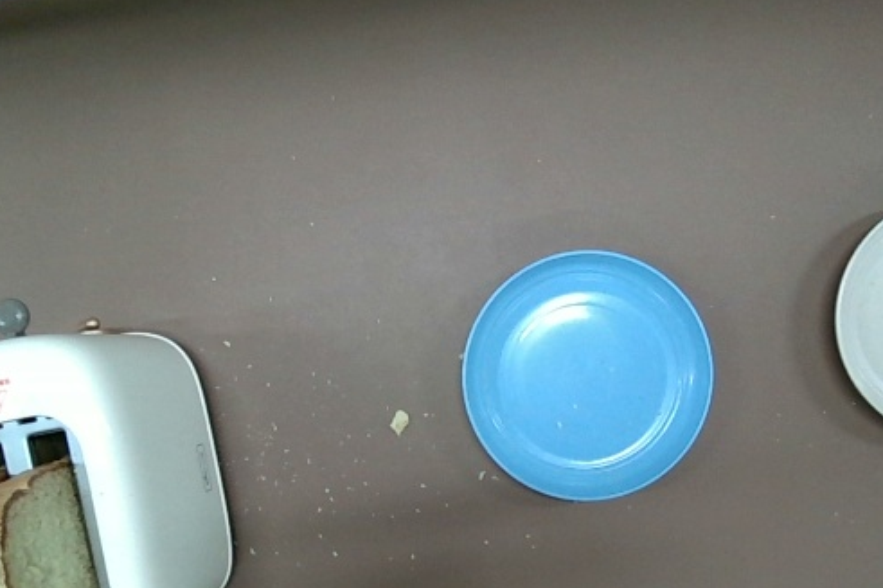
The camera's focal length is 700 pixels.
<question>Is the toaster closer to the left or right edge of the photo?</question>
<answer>Left.</answer>
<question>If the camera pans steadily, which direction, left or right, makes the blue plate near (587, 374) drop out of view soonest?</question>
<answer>Left.</answer>
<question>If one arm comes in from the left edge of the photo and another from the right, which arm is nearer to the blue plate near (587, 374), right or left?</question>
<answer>Right.</answer>
